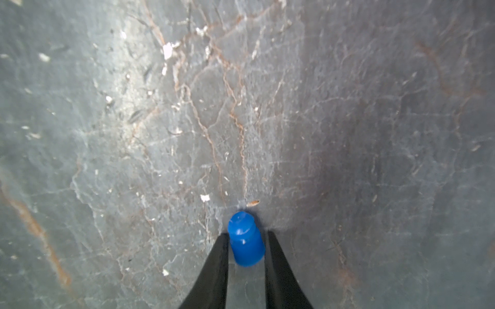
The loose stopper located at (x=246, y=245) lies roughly 10 millimeters from the fingertips.
